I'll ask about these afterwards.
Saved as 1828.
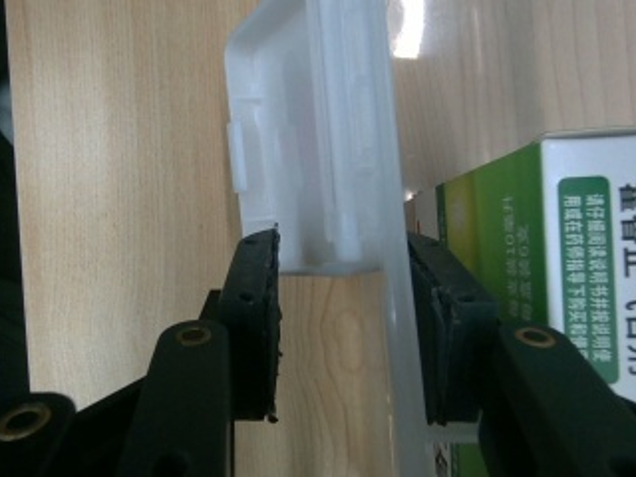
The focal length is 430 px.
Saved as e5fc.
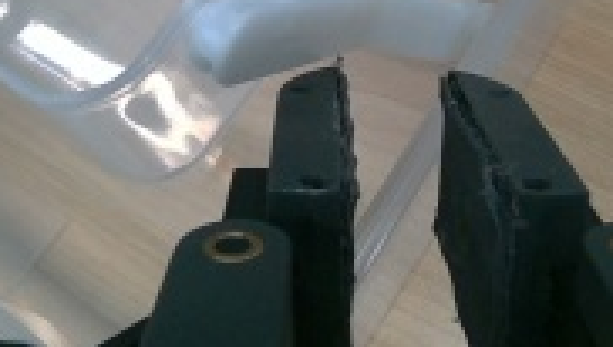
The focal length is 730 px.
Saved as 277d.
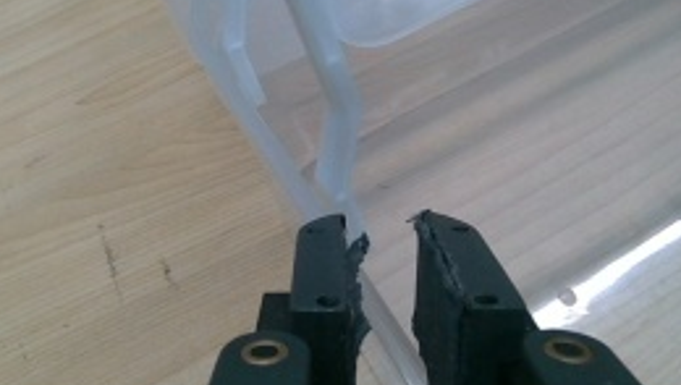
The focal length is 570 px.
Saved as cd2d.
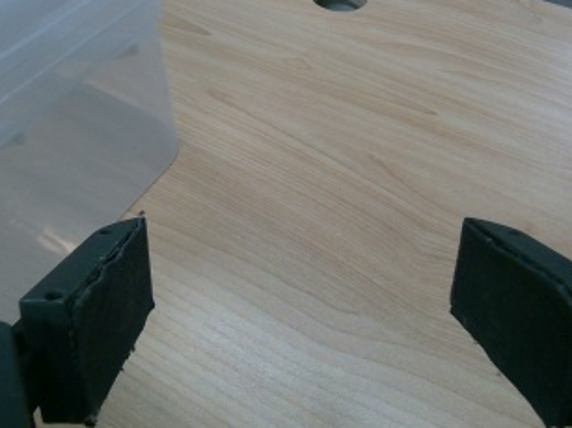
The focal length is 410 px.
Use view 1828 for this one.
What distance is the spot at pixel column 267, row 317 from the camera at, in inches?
About 3.1 inches.

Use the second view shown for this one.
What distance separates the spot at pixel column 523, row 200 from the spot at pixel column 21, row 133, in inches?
About 7.7 inches.

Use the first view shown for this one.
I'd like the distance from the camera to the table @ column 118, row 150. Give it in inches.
About 6.7 inches.

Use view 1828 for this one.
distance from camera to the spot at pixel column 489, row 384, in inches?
About 2.7 inches.

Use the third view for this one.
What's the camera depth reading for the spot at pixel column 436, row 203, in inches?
About 9.2 inches.

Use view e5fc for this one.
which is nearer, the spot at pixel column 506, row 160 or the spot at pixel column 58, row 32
The spot at pixel column 506, row 160.

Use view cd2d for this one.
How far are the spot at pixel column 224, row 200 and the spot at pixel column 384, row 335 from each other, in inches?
About 4.3 inches.

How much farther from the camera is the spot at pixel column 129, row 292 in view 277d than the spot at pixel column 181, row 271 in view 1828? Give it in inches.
2.2 inches.

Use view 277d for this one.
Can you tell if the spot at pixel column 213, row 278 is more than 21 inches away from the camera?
No.

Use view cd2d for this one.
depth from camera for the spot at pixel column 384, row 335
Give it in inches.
About 7.6 inches.

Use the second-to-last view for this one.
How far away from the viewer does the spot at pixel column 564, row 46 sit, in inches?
About 10.9 inches.

